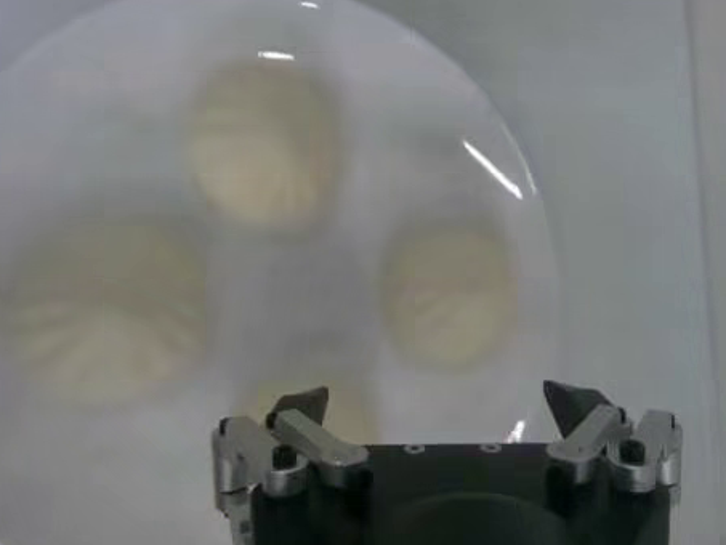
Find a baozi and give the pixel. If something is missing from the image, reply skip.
[451, 294]
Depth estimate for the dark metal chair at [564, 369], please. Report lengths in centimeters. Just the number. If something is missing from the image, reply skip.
skip
